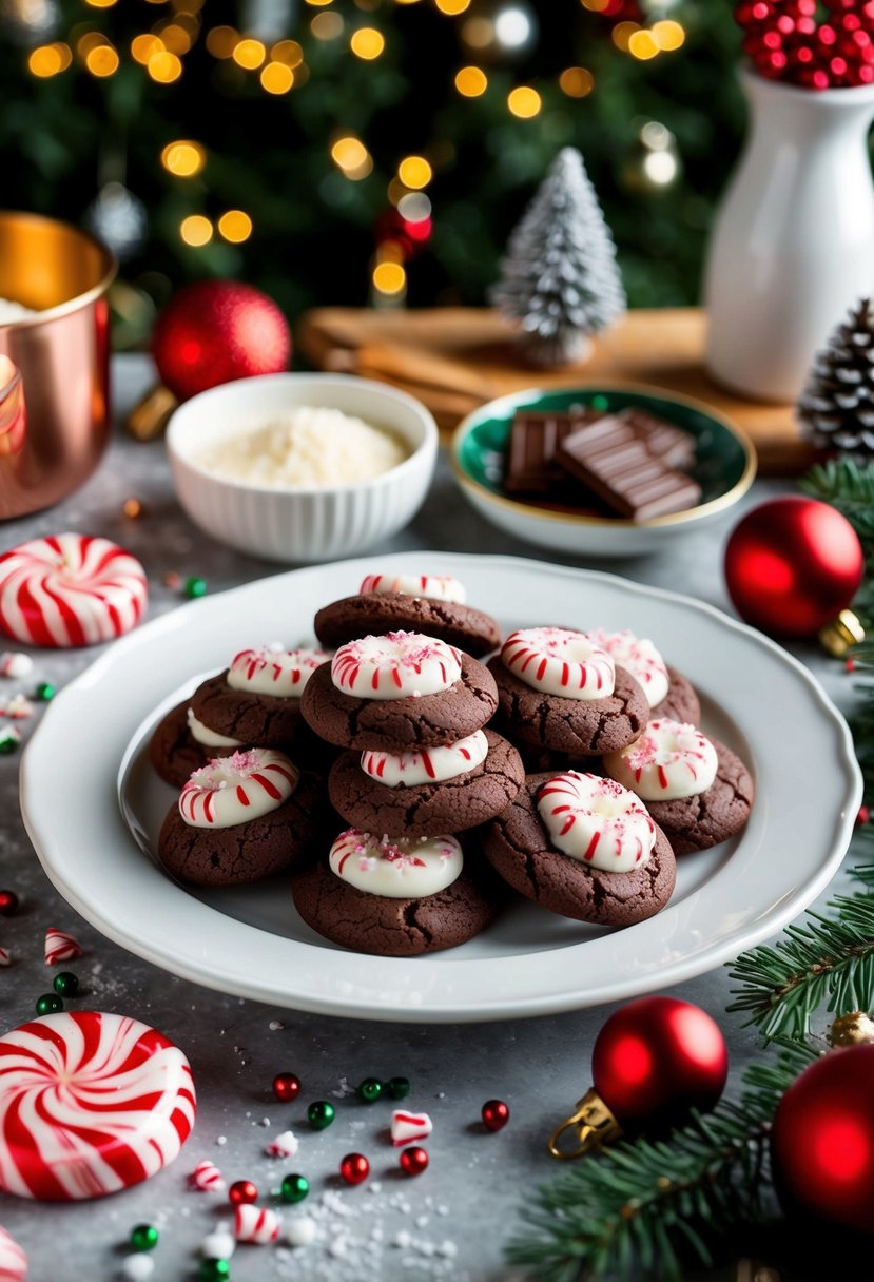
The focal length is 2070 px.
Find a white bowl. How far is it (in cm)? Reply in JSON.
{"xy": [290, 505], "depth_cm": 83.0}
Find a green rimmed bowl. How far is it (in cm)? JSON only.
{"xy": [586, 528], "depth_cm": 83.3}
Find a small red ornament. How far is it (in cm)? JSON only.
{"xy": [647, 1072], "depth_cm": 58.5}
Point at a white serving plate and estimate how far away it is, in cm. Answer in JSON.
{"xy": [522, 936], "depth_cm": 64.7}
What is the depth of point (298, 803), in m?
0.660
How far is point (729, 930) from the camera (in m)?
0.630
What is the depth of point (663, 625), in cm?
77.8
